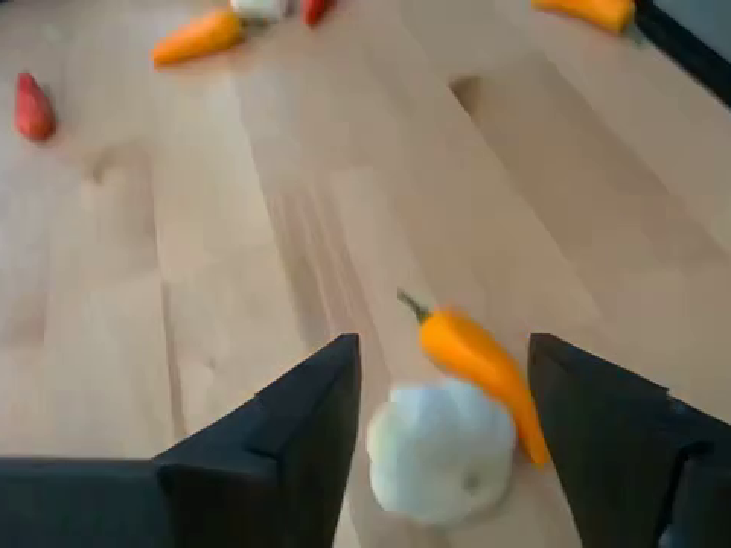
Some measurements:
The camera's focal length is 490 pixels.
Pixel (366,285) lies at roughly 17.5cm from the camera.
Pixel (43,286) is at a depth of 20.8cm.
The 3D distance between pixel (351,122) and pixel (591,317) comes to 13.5cm.
